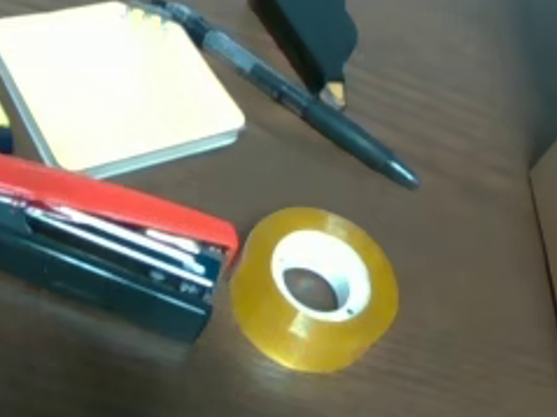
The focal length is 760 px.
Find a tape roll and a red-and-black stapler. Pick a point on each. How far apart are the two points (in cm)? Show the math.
Tape roll: at (315, 338), depth ~ 24.4 cm
Red-and-black stapler: at (101, 243), depth ~ 24.2 cm
Difference across the image ~ 7.5 cm
Depth difference = 24.4 - 24.2 = 0.2 cm
Distance = sqrt(difference across the image**2 + depth difference**2) = sqrt(7.5**2 + 0.2**2) = 7.5 cm
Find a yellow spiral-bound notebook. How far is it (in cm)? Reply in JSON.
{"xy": [122, 103], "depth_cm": 29.2}
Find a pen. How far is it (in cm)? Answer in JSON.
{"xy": [329, 122], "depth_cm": 32.4}
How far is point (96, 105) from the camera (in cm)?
28.8
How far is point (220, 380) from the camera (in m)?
0.24
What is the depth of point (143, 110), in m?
0.29
